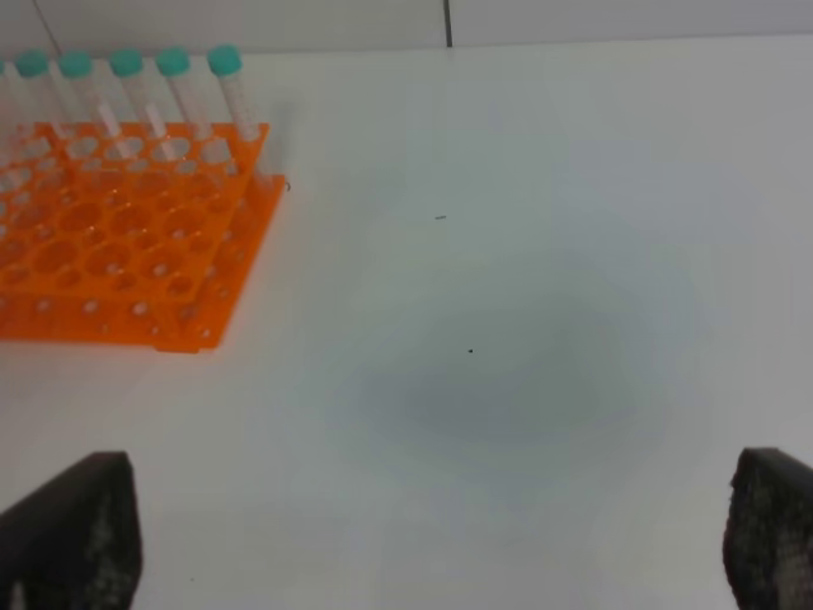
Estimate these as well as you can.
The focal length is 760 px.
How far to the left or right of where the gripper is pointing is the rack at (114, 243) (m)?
0.188 meters left.
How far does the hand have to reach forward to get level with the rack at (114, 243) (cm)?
Still 37.4 centimeters.
